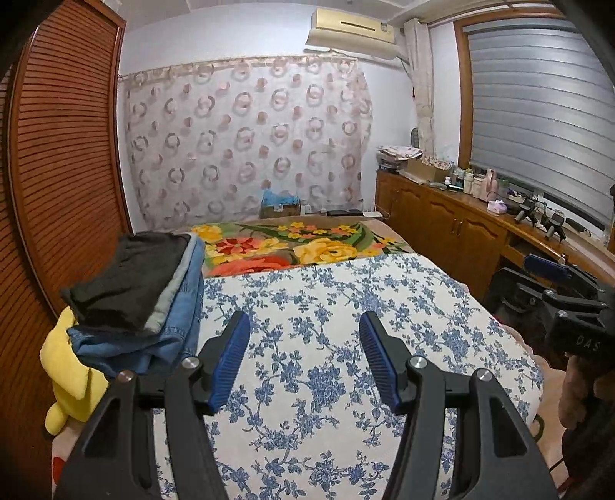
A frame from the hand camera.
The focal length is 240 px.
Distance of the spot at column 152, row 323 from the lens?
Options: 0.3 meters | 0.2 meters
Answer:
0.2 meters
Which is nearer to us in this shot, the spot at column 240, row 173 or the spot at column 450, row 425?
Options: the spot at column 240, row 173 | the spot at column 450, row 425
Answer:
the spot at column 450, row 425
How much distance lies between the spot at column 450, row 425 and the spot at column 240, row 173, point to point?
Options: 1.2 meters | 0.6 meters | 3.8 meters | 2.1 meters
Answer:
2.1 meters
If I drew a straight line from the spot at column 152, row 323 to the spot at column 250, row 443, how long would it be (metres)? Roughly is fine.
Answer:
0.2 meters
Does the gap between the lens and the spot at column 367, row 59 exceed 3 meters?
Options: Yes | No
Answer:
No
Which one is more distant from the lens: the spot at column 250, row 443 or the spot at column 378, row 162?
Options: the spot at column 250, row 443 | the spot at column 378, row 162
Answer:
the spot at column 378, row 162
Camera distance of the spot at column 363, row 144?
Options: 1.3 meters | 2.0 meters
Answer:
2.0 meters
